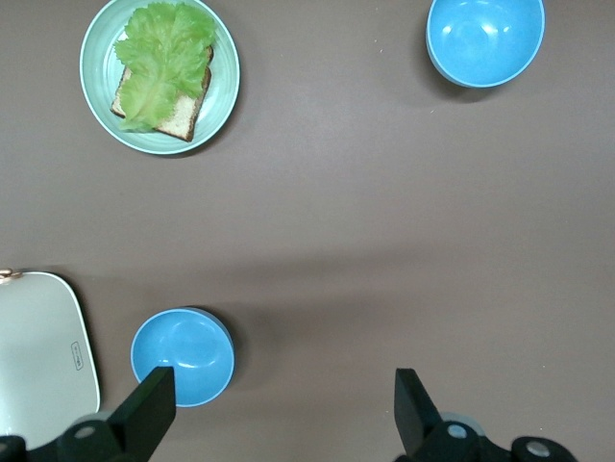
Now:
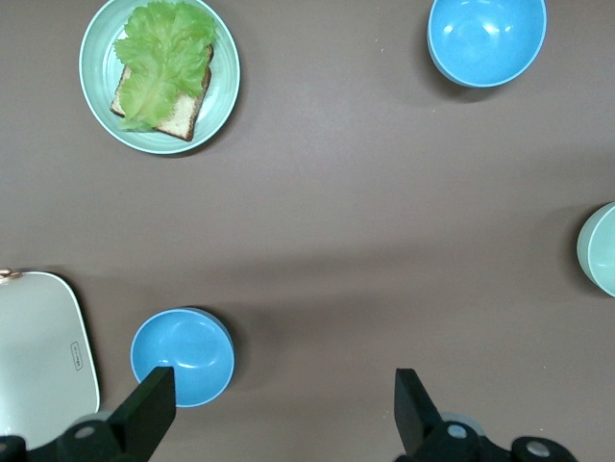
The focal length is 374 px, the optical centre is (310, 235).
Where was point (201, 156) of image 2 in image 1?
[201, 156]
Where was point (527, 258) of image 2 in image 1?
[526, 258]
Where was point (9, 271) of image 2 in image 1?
[9, 272]
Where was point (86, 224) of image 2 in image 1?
[86, 224]
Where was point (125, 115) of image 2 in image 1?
[125, 116]
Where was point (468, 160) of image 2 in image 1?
[467, 160]
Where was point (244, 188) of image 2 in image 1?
[244, 188]
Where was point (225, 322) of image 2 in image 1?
[225, 322]
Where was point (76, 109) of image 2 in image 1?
[76, 109]
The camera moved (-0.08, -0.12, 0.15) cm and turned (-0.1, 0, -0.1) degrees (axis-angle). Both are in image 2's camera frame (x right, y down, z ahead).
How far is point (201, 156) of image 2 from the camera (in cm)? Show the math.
Match in image 1: (201, 156)
Lens distortion: small
Corrected for the turn = (201, 156) rotated by (0.1, 0, 0.1) degrees = (201, 155)
Parallax in y = 155 - 156 = -1 px, too small to triangulate
Estimated depth ≈ 50.0 cm
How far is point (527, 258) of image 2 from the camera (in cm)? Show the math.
Match in image 1: (526, 258)
Lens distortion: small
Corrected for the turn = (526, 258) rotated by (0.1, 0, 0.1) degrees = (526, 258)
Parallax in x = 526 - 527 = -1 px, too small to triangulate
Estimated depth ≈ 51.4 cm
